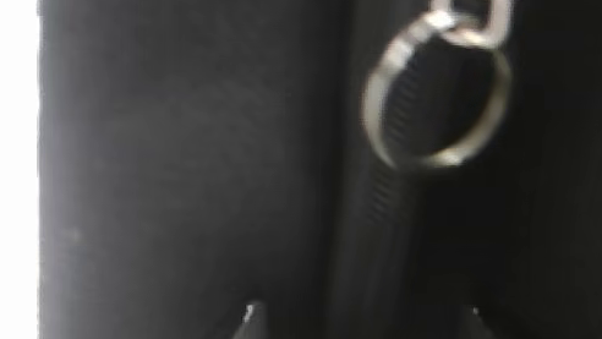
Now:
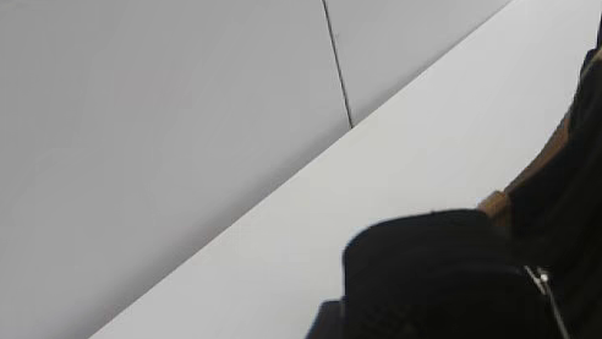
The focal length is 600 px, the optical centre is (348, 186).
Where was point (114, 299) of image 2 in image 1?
out of view
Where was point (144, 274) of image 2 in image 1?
out of view
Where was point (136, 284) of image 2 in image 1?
out of view
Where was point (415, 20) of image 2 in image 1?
out of view
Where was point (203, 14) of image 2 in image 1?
out of view
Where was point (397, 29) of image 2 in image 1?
out of view
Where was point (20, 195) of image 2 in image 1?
out of view
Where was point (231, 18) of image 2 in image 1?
out of view
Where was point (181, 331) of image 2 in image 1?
out of view
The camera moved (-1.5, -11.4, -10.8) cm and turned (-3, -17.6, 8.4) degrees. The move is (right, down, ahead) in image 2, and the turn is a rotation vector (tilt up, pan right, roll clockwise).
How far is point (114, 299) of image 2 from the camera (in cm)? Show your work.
In image 1: out of view, so can't triangulate
Estimated depth: about 44.4 cm
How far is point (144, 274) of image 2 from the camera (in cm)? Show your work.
In image 1: out of view, so can't triangulate
Estimated depth: about 45.9 cm
